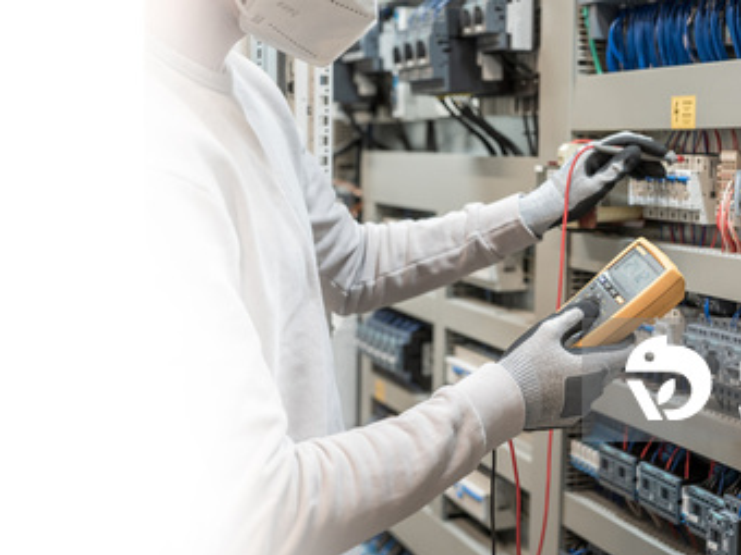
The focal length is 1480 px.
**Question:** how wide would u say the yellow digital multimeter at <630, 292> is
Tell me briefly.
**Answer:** 7 centimetres, roughly.

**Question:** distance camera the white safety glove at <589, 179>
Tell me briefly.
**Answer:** It's about 190 centimetres away.

